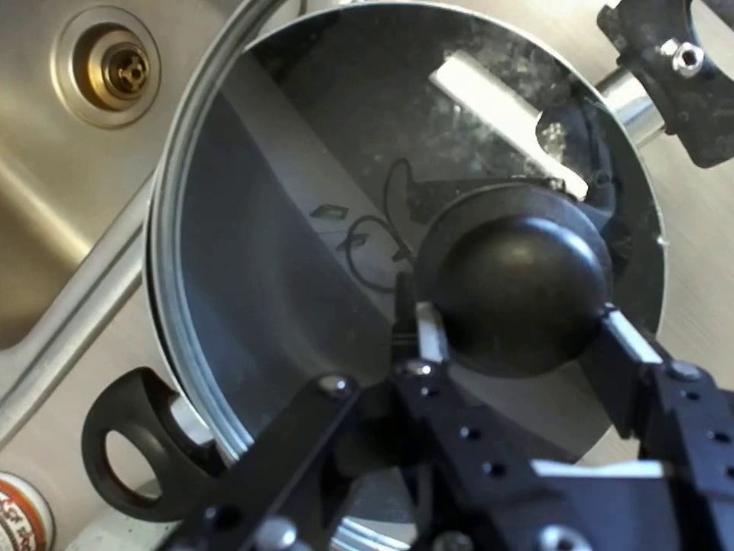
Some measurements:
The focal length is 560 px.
Pick the farther one: the spot at (361,405) or the spot at (244,494). Use a full sentence.

Of the spot at (361,405) and the spot at (244,494), the one farther from the camera is the spot at (361,405).

What's the spatial distance between the spot at (436,458) and the spot at (311,396)? In millimeters, please. Use a full sentence.

Measured point to point, the spot at (436,458) and the spot at (311,396) are 30 millimetres apart.

camera to the spot at (472,57) distance pls
In millimeters, please. Use a full sentence.

The spot at (472,57) appears at a camera distance of 187 millimetres.

Give me the range from the camera to the spot at (436,458). In millimeters, please. Tell me briefly.

The spot at (436,458) sits 97 millimetres from the camera.

Work out how far the spot at (128,291) is from the spot at (361,405). In millimeters, please. Use a full sentence.

The spot at (128,291) and the spot at (361,405) sit about 337 millimetres from each other.

Could you check which is nearer to the camera, the spot at (128,291) or the spot at (224,307)? Use a full sentence.

Of the spot at (224,307) and the spot at (128,291), the one nearer the lens is the spot at (224,307).

